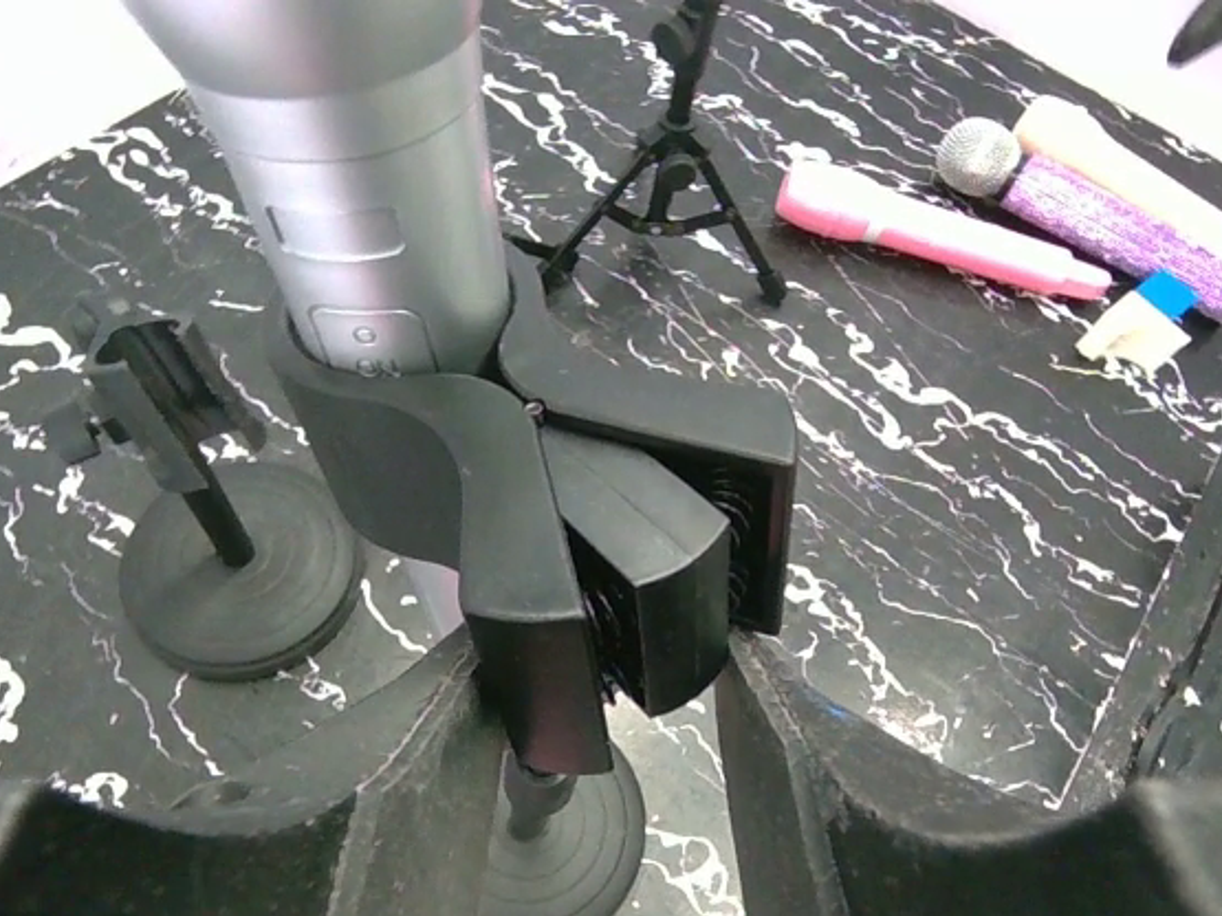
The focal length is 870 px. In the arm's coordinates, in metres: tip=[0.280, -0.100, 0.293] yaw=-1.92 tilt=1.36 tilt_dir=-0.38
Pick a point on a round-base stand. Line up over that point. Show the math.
Round-base stand: at (221, 622)
Going straight down, the gripper lands at: (611, 640)
Offset right in the picture ≈ -0.154 m
Offset up in the picture ≈ 0.100 m
Picture right, in the arm's axes = (cos(yaw), sin(yaw)) = (cos(-1.92), sin(-1.92)) = (-0.342, -0.940)
Picture up, in the arm's axes = (-sin(yaw), cos(yaw)) = (0.940, -0.342)
Move = offset right · picture right + offset up · picture up = -0.154 · (-0.342, -0.940) + 0.100 · (0.940, -0.342) = (0.147, 0.111) m
New position = tip + move = (0.280, -0.100) + (0.147, 0.111) = (0.427, 0.011) m
Length of the move = √(0.147² + 0.111²) = 0.184 m
Already lined up (within 0.02 m)? 0.184 ≥ 0.02, so no
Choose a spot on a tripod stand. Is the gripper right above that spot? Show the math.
Tripod stand: at (670, 144)
Going straight down, the gripper lands at: (611, 640)
Offset right in the picture ≈ 0.056 m
Offset up in the picture ≈ 0.382 m
Picture right, in the arm's axes = (cos(yaw), sin(yaw)) = (cos(-1.92), sin(-1.92)) = (-0.342, -0.940)
Picture up, in the arm's axes = (-sin(yaw), cos(yaw)) = (0.940, -0.342)
Move = offset right · picture right + offset up · picture up = 0.056 · (-0.342, -0.940) + 0.382 · (0.940, -0.342) = (0.340, -0.183) m
New position = tip + move = (0.280, -0.100) + (0.340, -0.183) = (0.620, -0.283) m
Length of the move = √(0.340² + (-0.183)²) = 0.386 m
Lined up (within 0.02 m)? 0.386 ≥ 0.02, so no
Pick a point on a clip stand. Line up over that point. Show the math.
Clip stand: at (238, 573)
Going straight down, the gripper lands at: (611, 640)
Offset right in the picture ≈ -0.151 m
Offset up in the picture ≈ 0.125 m
Picture right, in the arm's axes = (cos(yaw), sin(yaw)) = (cos(-1.92), sin(-1.92)) = (-0.342, -0.940)
Picture up, in the arm's axes = (-sin(yaw), cos(yaw)) = (0.940, -0.342)
Move = offset right · picture right + offset up · picture up = -0.151 · (-0.342, -0.940) + 0.125 · (0.940, -0.342) = (0.169, 0.099) m
New position = tip + move = (0.280, -0.100) + (0.169, 0.099) = (0.449, -0.001) m
Length of the move = √(0.169² + 0.099²) = 0.196 m
Already lined up (within 0.02 m)? 0.196 ≥ 0.02, so no
